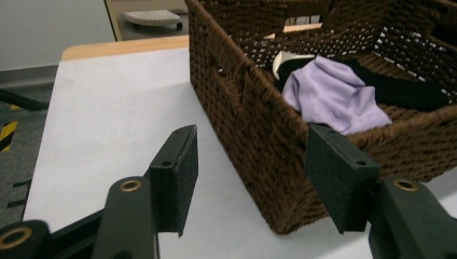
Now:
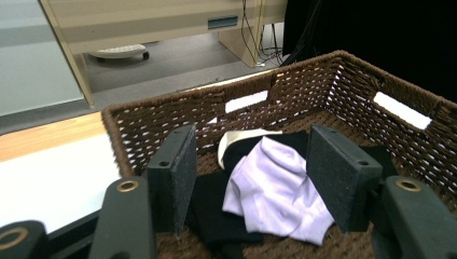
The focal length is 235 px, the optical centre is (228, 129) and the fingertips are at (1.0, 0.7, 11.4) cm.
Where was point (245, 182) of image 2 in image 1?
[304, 80]
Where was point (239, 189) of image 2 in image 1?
[299, 83]
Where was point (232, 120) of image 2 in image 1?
[288, 39]
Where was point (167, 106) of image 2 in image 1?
[237, 7]
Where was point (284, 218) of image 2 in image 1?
[336, 119]
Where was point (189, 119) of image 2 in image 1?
[252, 27]
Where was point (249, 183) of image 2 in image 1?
[307, 82]
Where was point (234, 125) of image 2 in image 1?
[289, 45]
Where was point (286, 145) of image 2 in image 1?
[340, 63]
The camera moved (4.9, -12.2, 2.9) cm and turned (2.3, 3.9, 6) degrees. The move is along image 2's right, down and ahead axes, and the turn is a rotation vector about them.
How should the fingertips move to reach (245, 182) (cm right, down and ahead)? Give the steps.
Match in image 1: (304, 80)
Lens distortion: small
Corrected for the turn = (304, 80) rotated by (-2.3, -3.9, -6) degrees = (281, 84)
Parallax in y = 84 - 182 = -98 px
Pixels from centre = 84 - 129 = -45 px
Depth = (focal length * move down - pixels from centre * move ahead) / parallax = (235 * (-12.2) - (-45) * 2.9) / (-98) = (-2867 - (-130.5)) / (-98) = -2736.5 / (-98) = 27.9 cm
Right of the camera = (x - centre x) * depth / focal length = (245 - 228) * 27.9 / 235 = 2.0 cm
Down from the camera = (y - centre y) * depth / focal length = (182 - 129) * 27.9 / 235 = 6.3 cm
Offset = (right, down, depth) - fingertips = (2.0, 6.3, 27.9) - (1.0, 0.7, 11.4) = (1.0, 5.6, 16.5) cm
Would closing now pinch that exact spot? no
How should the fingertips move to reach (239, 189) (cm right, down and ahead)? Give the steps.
Match in image 1: (299, 83)
Lens distortion: small
Corrected for the turn = (299, 83) rotated by (-2.3, -3.9, -6) degrees = (277, 87)
Parallax in y = 87 - 189 = -102 px
Pixels from centre = 87 - 129 = -42 px
Depth = (focal length * move down - pixels from centre * move ahead) / parallax = (235 * (-12.2) - (-42) * 2.9) / (-102) = (-2867 - (-121.8)) / (-102) = -2745.2 / (-102) = 26.9 cm
Right of the camera = (x - centre x) * depth / focal length = (239 - 228) * 26.9 / 235 = 1.3 cm
Down from the camera = (y - centre y) * depth / focal length = (189 - 129) * 26.9 / 235 = 6.9 cm
Offset = (right, down, depth) - fingertips = (1.3, 6.9, 26.9) - (1.0, 0.7, 11.4) = (0.3, 6.2, 15.5) cm
Would closing now pinch that exact spot? no
